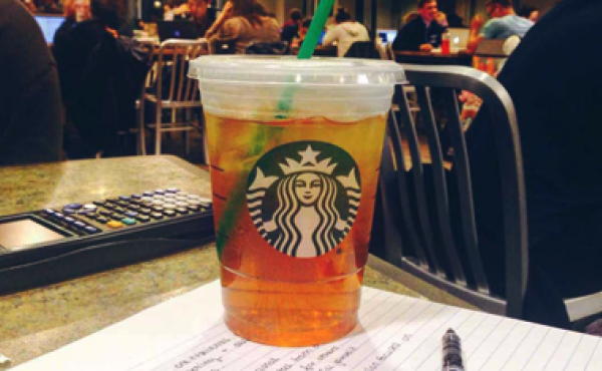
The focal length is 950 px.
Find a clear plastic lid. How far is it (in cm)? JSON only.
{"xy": [295, 71], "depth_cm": 41.4}
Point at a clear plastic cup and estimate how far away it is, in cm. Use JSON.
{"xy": [294, 188], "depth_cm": 41.9}
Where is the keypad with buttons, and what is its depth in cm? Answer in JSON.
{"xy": [125, 210], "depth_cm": 53.5}
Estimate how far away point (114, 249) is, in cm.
50.2
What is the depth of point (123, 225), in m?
0.513
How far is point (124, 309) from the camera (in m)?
0.467
